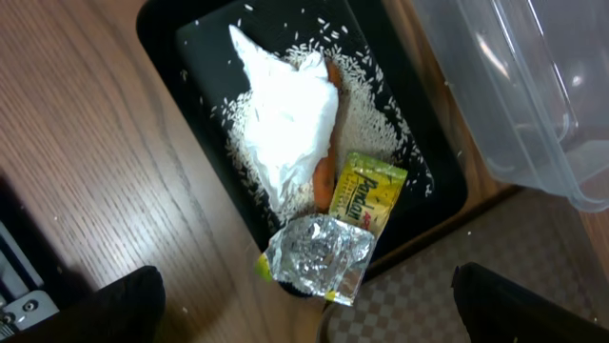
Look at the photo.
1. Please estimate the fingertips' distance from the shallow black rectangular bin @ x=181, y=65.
24.3 centimetres
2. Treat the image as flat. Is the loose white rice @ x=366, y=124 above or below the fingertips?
above
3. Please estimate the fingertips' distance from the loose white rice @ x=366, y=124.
22.2 centimetres
